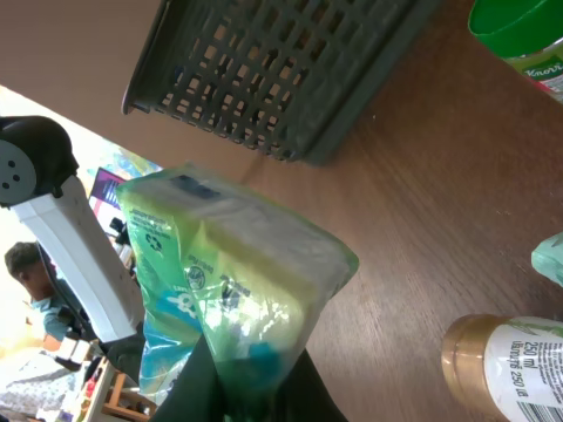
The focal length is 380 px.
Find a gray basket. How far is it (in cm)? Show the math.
Position in the image: (262, 69)
Edges: (130, 82), (381, 82)
Size in the image = 381 - 130 = 251 px
Physical size ≈ 31.9 cm
Distance = focal length * physical size / size in the image = 380 * 31.9 / 251 = 48.3 cm
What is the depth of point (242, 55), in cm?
45.5
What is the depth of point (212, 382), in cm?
6.6
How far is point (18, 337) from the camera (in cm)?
329.7
